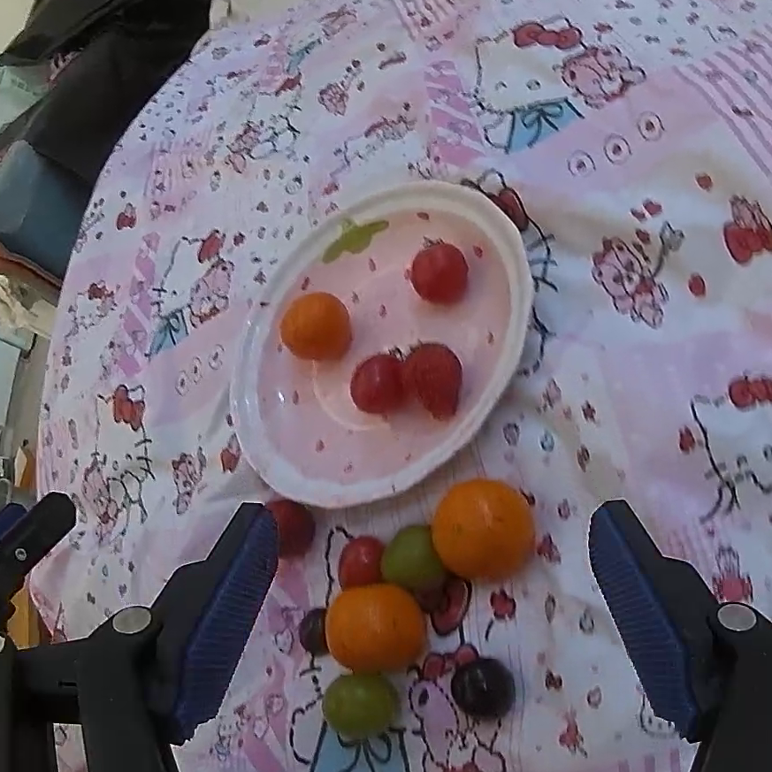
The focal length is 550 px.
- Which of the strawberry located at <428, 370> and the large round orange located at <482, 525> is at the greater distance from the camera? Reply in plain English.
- The strawberry lies farther out.
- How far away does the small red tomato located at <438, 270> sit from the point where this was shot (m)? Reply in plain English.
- Looks like 0.294 m.
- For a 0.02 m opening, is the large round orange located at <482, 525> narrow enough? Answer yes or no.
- No
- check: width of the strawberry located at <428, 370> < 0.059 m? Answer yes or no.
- Yes
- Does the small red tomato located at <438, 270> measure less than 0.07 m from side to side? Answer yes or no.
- Yes
